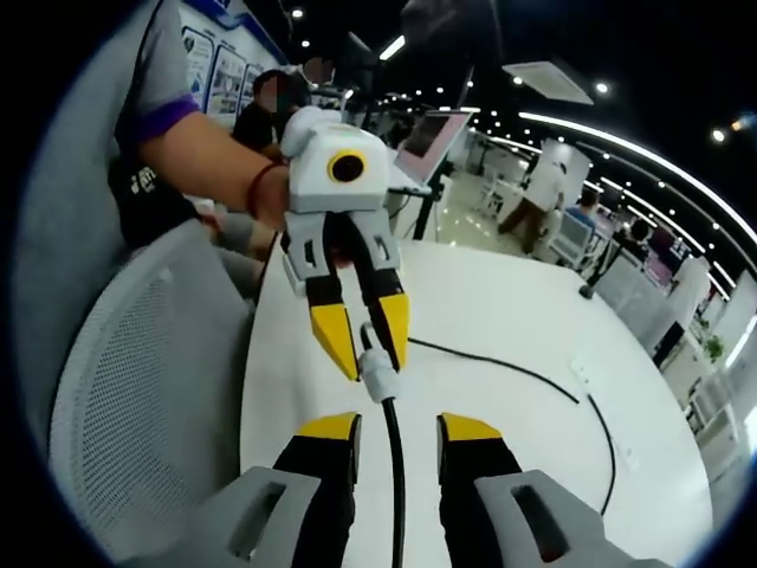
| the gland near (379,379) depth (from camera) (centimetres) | 14 |
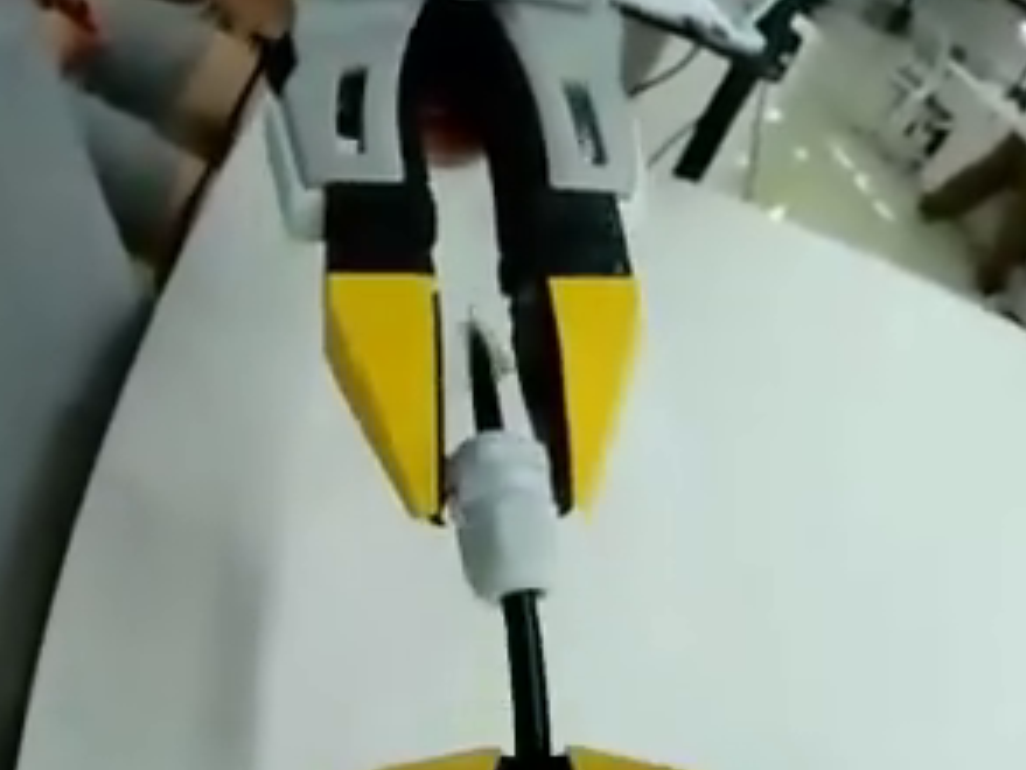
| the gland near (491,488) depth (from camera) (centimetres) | 14 |
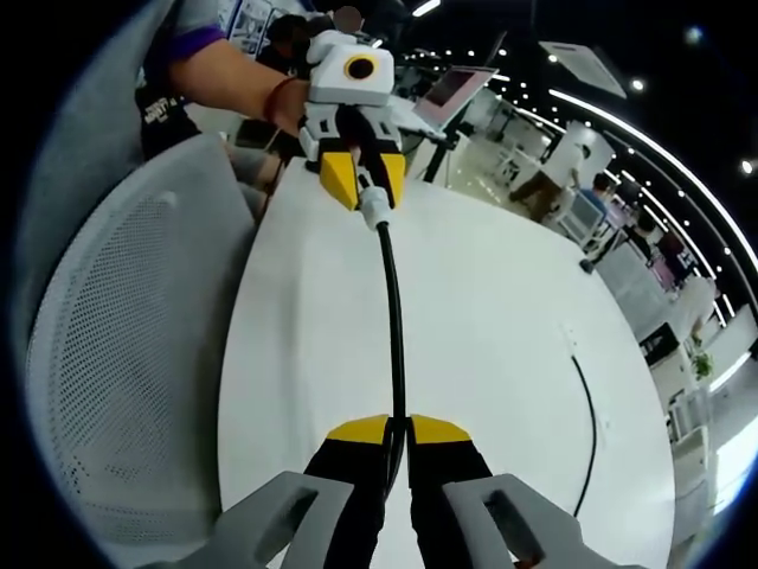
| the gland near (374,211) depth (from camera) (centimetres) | 15 |
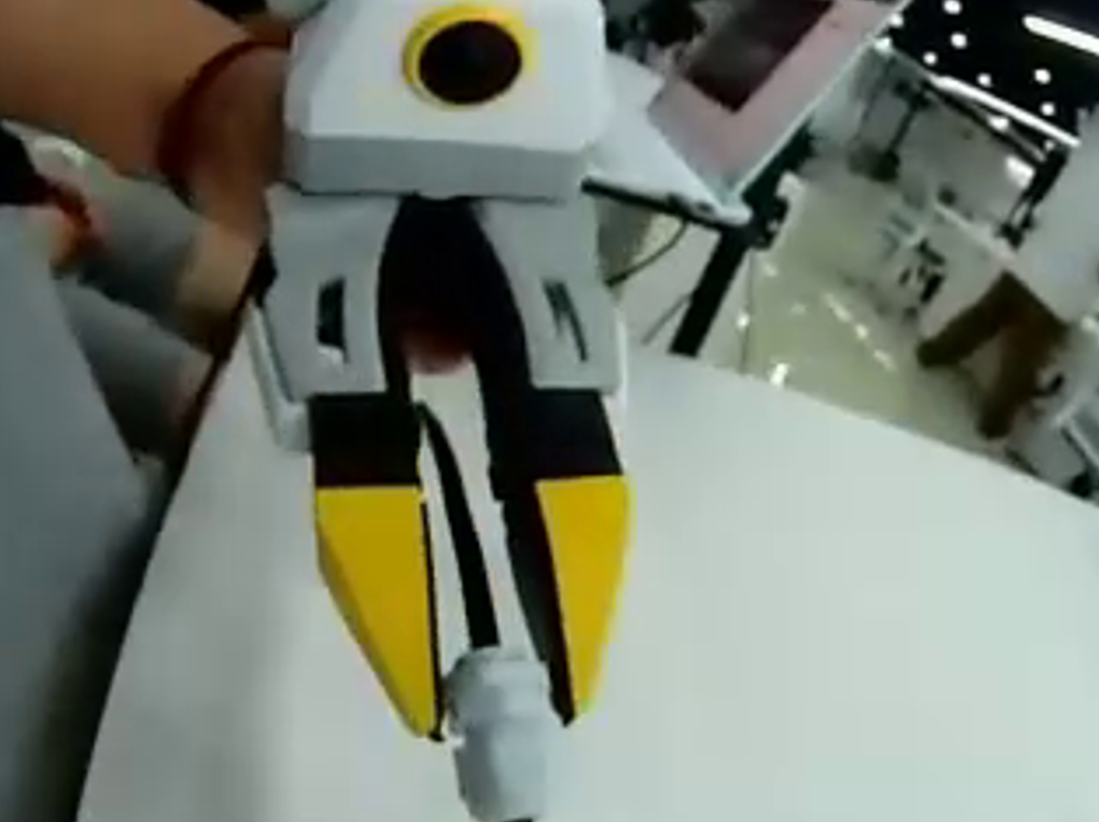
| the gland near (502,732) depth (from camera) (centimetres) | 13 |
